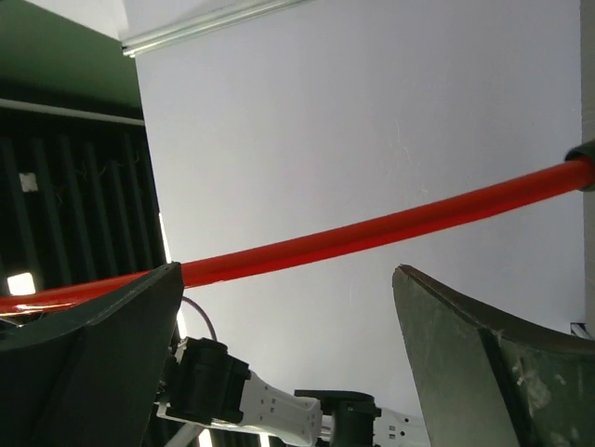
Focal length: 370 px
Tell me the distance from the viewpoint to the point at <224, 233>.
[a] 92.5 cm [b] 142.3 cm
a
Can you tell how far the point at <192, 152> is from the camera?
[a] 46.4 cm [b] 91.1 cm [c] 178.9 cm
b
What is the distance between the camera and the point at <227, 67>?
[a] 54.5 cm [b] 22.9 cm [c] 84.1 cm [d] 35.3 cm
c
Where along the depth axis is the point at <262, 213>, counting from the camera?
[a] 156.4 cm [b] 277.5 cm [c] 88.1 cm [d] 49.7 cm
c
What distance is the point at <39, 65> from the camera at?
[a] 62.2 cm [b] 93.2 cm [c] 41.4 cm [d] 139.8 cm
d
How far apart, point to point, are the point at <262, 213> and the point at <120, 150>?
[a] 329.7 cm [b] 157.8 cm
b
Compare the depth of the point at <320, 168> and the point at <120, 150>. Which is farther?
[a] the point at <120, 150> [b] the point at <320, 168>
a
